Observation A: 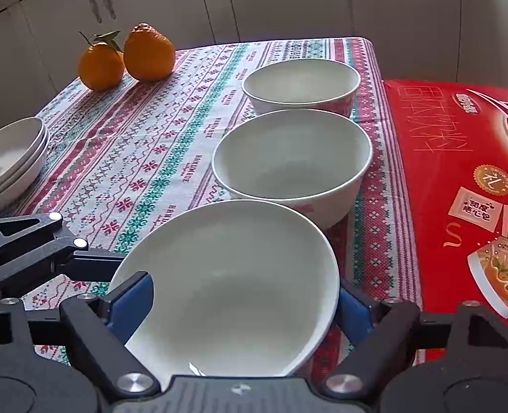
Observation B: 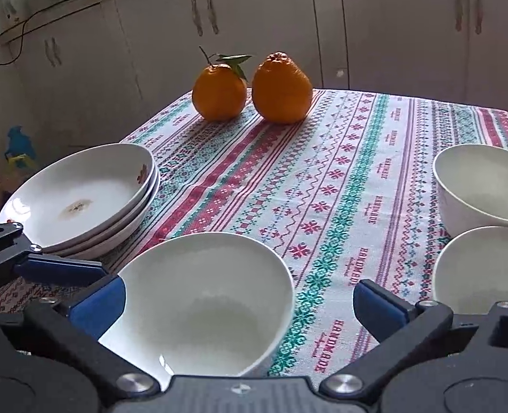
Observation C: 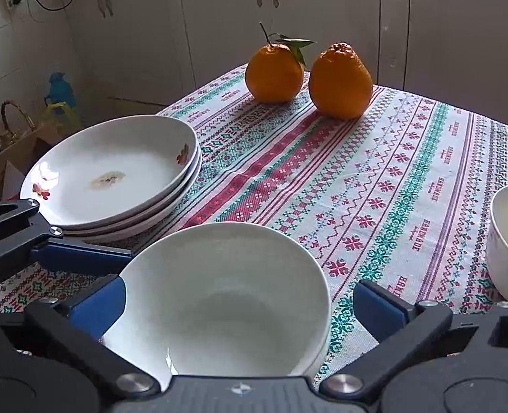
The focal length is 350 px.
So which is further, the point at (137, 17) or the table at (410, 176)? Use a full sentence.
Depth comparison of the point at (137, 17) and the table at (410, 176): the farther is the point at (137, 17).
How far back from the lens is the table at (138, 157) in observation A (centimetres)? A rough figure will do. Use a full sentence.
The table at (138, 157) in observation A has a depth from the camera of 36 cm.
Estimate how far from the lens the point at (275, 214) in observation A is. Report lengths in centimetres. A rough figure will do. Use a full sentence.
From where the picture was taken, the point at (275, 214) in observation A is about 17 cm away.
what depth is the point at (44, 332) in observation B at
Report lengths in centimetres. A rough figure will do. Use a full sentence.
The camera sees the point at (44, 332) in observation B at a depth of 7 cm.
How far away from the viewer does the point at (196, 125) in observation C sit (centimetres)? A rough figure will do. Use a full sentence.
The point at (196, 125) in observation C lies at roughly 45 cm from the camera.
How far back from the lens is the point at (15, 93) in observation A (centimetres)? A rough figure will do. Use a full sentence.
The distance from the camera to the point at (15, 93) in observation A comes out to 132 cm.
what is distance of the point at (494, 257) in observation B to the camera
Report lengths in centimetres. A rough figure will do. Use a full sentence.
As far as I can tell, the point at (494, 257) in observation B is 19 cm from the camera.
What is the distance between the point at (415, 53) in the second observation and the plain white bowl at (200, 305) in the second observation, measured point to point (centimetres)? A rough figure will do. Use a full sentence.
The distance of the point at (415, 53) in the second observation from the plain white bowl at (200, 305) in the second observation is about 100 cm.
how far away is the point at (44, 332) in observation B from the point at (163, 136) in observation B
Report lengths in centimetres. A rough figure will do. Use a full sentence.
The 3D distance between the point at (163, 136) in observation B and the point at (44, 332) in observation B comes to 45 cm.
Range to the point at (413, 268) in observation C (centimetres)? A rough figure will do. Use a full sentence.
The photo places the point at (413, 268) in observation C at a depth of 25 cm.
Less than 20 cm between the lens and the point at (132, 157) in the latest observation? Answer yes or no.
No
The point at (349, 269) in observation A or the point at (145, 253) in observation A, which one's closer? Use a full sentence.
Checking the point at (145, 253) in observation A against the point at (349, 269) in observation A, the one with less depth is the point at (145, 253) in observation A.
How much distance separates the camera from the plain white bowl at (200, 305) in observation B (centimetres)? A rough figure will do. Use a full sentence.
The estimated depth of the plain white bowl at (200, 305) in observation B from the camera is 23 cm.
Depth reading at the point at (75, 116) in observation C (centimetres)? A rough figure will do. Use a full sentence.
The camera depth at the point at (75, 116) in observation C is 123 cm.
